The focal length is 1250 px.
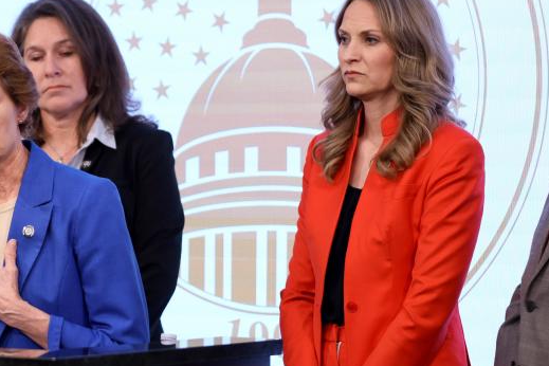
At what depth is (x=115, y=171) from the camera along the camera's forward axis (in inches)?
125

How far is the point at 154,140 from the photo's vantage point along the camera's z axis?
326cm

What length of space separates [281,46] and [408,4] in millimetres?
1242

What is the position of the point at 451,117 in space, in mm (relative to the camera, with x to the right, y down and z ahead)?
(374, -137, 2685)

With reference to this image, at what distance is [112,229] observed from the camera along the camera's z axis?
246 cm

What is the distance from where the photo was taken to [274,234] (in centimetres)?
385

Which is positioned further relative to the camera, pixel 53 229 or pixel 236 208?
pixel 236 208

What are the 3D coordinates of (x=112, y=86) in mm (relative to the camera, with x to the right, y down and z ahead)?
(-427, -256, 3280)

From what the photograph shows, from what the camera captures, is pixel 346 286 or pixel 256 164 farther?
pixel 256 164

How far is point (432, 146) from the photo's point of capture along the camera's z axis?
2.60 meters

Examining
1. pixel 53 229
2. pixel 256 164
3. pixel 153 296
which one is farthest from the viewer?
pixel 256 164

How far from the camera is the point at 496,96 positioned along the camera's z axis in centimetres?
360

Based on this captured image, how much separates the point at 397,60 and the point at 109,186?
2.17ft

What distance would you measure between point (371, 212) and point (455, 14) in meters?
1.23

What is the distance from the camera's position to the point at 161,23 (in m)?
4.01

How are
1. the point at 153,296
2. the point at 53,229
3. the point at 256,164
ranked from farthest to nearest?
the point at 256,164, the point at 153,296, the point at 53,229

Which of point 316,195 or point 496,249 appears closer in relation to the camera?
point 316,195

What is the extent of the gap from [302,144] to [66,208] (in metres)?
1.49

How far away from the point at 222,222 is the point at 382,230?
1.42m

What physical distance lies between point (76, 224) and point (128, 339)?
0.81ft

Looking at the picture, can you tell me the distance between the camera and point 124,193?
3189 millimetres

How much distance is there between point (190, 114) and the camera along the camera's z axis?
13.0 feet

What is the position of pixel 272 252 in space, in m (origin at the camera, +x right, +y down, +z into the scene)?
(-0.01, 0.21, 3.85)
